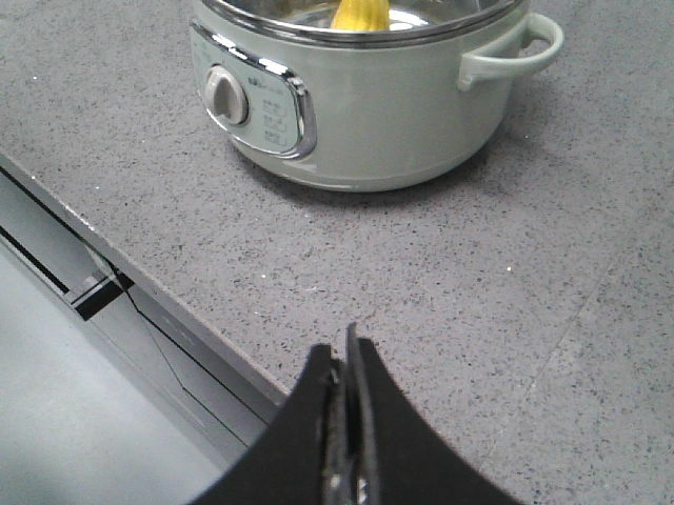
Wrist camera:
From the lens, the spot at x=235, y=96 is about 0.33 metres away.
The vector from the spot at x=238, y=303 to the spot at x=235, y=96 has a length of 0.13 metres.
Of the spot at x=394, y=396 and the spot at x=252, y=482, the one farther from the camera is the spot at x=394, y=396.
